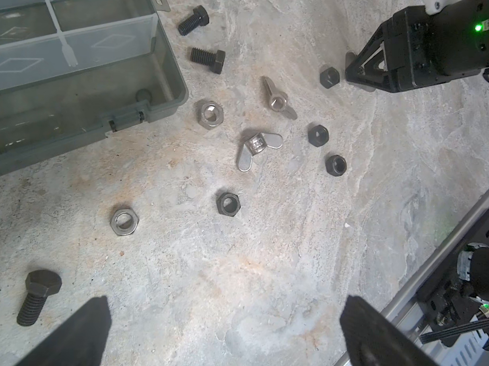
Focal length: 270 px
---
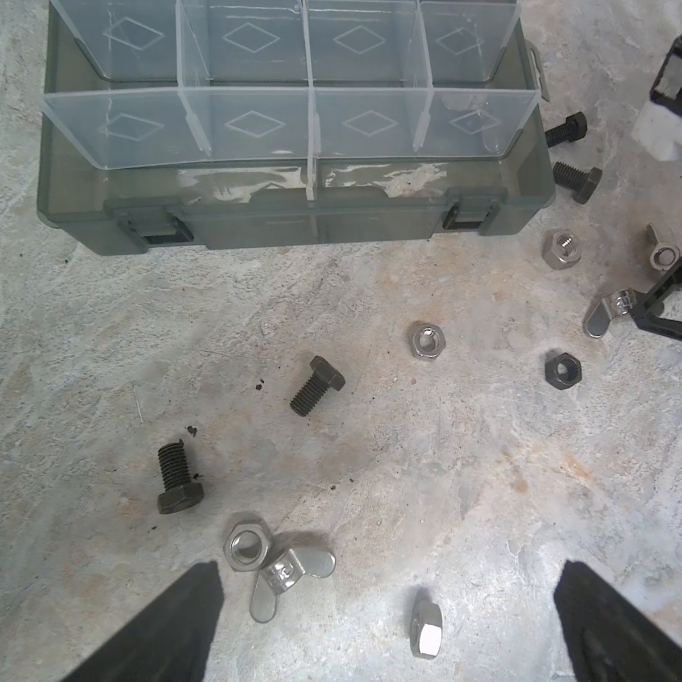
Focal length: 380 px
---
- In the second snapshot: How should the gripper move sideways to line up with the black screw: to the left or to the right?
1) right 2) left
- 1
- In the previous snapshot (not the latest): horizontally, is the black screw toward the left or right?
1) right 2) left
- 2
